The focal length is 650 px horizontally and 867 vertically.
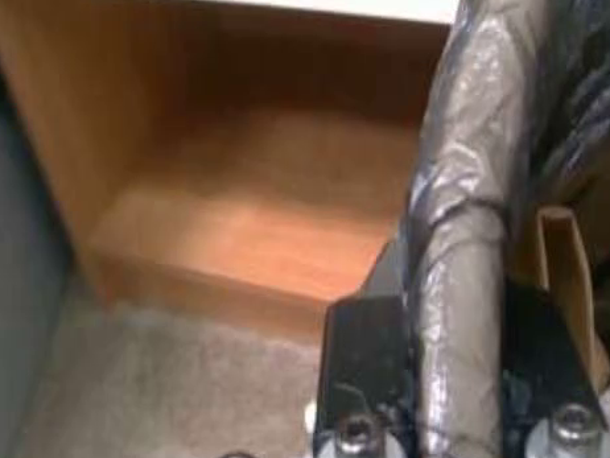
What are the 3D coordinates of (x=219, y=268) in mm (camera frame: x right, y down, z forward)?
(-78, 28, 630)

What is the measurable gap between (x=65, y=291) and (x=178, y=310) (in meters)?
0.126

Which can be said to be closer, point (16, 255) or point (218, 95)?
point (16, 255)

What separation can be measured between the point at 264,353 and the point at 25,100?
272 millimetres

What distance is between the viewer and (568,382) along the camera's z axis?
10.7 centimetres

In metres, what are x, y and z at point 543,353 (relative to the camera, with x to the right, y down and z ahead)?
(0.043, 0.017, 0.113)

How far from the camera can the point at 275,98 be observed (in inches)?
30.36

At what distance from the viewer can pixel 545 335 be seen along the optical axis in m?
0.117

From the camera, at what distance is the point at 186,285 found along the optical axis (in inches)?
26.11

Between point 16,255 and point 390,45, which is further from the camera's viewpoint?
point 390,45

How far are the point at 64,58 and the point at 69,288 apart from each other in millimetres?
209

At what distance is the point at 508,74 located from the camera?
0.118 meters

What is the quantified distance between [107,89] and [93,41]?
0.043 m

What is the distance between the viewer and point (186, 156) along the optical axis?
731 mm

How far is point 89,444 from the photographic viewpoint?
2.058 ft

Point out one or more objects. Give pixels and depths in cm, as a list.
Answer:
- trash bin (534, 82): 12.0 cm

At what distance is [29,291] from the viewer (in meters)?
0.603
